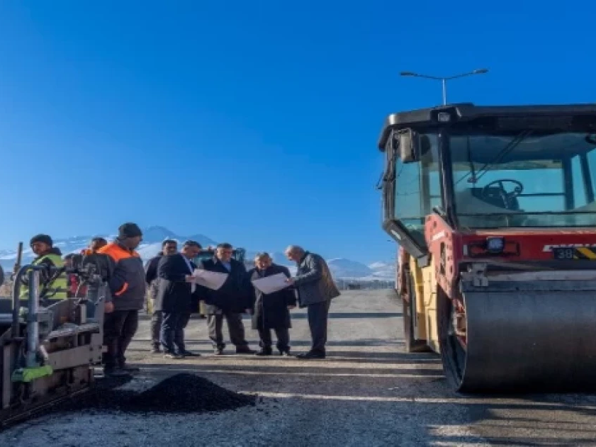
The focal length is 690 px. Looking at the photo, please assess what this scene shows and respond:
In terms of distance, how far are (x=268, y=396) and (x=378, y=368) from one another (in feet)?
7.24

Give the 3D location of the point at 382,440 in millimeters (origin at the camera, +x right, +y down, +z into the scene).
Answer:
(539, 1392, 4412)

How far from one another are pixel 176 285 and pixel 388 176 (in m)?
3.52

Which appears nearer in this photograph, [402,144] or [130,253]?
[402,144]

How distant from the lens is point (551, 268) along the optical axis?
17.6 feet

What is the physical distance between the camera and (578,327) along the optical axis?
512cm

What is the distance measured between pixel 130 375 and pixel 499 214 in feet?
13.2

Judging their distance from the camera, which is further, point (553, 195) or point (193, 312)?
point (193, 312)

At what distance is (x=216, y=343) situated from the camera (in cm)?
976

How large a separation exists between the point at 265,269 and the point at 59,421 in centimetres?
520

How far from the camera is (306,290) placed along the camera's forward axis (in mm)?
9130

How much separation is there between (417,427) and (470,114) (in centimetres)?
309

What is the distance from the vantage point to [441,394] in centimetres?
599

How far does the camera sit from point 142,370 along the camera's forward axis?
7.67 m

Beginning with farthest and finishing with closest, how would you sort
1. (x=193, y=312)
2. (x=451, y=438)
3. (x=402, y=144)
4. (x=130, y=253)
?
(x=193, y=312)
(x=130, y=253)
(x=402, y=144)
(x=451, y=438)

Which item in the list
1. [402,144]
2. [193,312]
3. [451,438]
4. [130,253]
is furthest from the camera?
[193,312]

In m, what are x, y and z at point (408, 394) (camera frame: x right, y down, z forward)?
(0.97, 1.51, 6.07)

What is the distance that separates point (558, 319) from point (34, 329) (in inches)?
147

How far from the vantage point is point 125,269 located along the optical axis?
299 inches

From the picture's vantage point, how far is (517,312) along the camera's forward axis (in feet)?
16.8

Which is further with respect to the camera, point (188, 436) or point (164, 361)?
point (164, 361)

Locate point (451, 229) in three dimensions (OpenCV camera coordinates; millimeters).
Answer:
(1208, 51, 5463)

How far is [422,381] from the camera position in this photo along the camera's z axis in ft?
22.2
